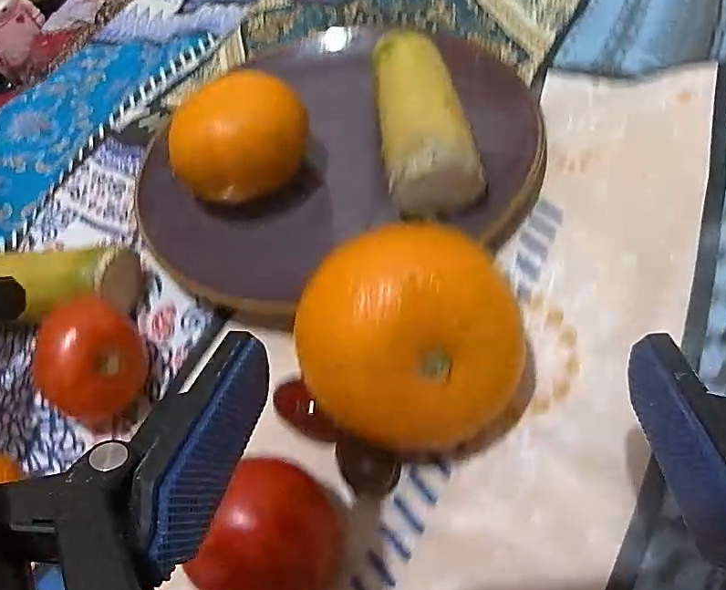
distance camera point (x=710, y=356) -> 0.15 m
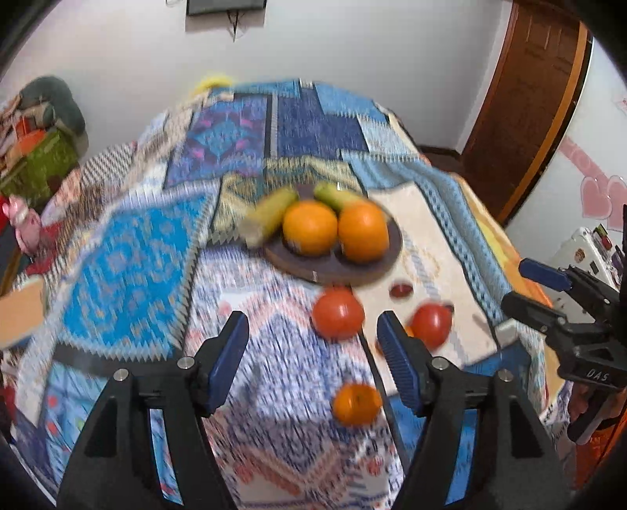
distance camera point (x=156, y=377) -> 0.06 m
